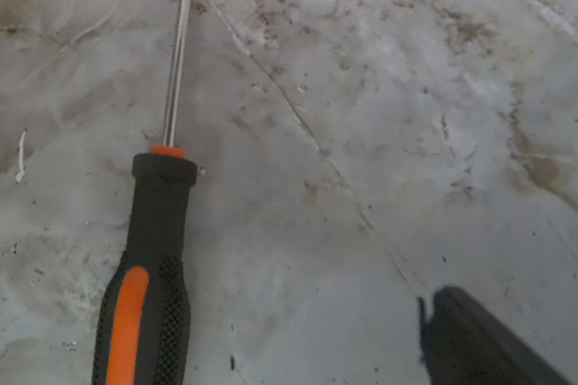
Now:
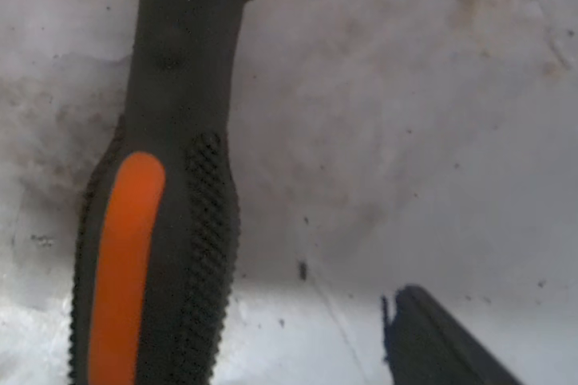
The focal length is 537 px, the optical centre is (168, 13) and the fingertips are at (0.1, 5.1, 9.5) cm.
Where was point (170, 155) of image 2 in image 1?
[151, 267]
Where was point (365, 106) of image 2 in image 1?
[261, 251]
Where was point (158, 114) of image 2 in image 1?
[144, 246]
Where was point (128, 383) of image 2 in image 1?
out of view
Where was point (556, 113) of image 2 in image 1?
[368, 255]
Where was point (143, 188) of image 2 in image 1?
[136, 284]
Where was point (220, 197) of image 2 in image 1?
[178, 292]
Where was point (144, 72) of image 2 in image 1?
[136, 227]
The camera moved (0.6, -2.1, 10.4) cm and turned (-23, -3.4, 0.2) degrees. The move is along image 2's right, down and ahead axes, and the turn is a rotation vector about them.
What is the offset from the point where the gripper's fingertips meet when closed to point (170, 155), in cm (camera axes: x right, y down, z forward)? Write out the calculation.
In image 1: (151, 267)
Lens distortion: small, but non-square pixels can throw off triangulation
Depth by eye ≈ 9.7 cm
Right of the camera ≈ 0.0 cm
Down from the camera ≈ 2.4 cm
Offset = (right, down, depth) - fingertips = (0.0, 2.4, 9.7) - (0.1, 5.1, 9.5) = (-0.1, -2.7, 0.2) cm
Between the fingers? no
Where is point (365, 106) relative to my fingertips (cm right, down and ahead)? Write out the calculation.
In image 1: (261, 251)
Lens distortion: small, but non-square pixels can throw off triangulation
Depth by eye ≈ 12.0 cm
Right of the camera ≈ 4.4 cm
Down from the camera ≈ 1.9 cm
Offset = (right, down, depth) - fingertips = (4.4, 1.9, 12.0) - (0.1, 5.1, 9.5) = (4.3, -3.2, 2.5) cm
Between the fingers? no
